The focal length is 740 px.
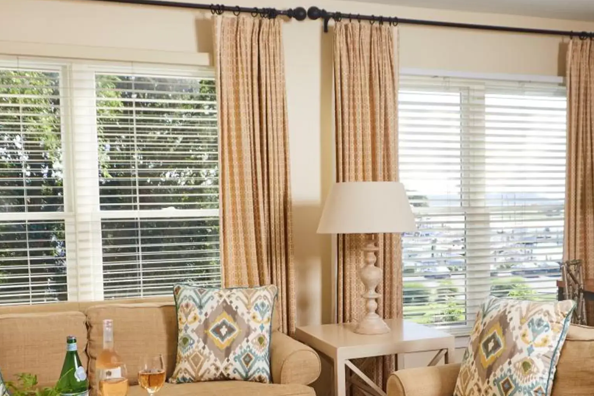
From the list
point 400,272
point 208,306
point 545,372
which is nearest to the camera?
point 545,372

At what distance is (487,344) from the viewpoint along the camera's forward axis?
9.17 ft

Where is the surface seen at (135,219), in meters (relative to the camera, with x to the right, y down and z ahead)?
(-0.86, 0.12, 4.06)

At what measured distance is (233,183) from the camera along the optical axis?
4018mm

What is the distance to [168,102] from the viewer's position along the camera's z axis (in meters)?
4.11

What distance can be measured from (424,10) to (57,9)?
2.05 m

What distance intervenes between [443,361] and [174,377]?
1319 mm

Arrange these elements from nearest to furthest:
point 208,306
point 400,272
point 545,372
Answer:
point 545,372
point 208,306
point 400,272

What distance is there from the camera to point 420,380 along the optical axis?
9.72ft

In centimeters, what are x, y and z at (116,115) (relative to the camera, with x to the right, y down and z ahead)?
(-93, -42, 402)

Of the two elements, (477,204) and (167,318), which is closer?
(167,318)

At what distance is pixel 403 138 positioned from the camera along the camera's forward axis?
4479 millimetres

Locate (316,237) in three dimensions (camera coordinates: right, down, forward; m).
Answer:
(0.11, 0.23, 4.28)

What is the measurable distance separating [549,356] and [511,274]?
2.11m

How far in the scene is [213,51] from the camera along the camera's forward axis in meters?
4.10

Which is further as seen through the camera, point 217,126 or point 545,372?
point 217,126

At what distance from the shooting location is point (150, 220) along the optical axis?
13.4 ft

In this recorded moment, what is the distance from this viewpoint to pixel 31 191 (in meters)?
3.90

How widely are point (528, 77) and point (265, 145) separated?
1.82 metres

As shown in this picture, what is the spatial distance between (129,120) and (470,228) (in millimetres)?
2131

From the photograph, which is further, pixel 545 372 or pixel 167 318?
pixel 167 318

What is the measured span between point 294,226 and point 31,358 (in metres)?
1.52

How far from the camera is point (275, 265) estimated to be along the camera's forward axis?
13.4 feet
